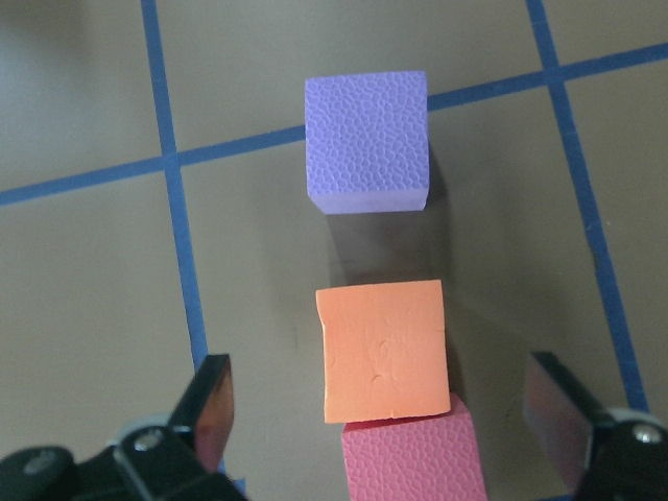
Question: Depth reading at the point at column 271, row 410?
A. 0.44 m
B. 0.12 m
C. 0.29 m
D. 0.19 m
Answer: C

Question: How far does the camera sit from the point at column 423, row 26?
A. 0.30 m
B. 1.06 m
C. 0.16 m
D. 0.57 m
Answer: A

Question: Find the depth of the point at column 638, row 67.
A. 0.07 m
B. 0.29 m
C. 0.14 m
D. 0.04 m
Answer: B

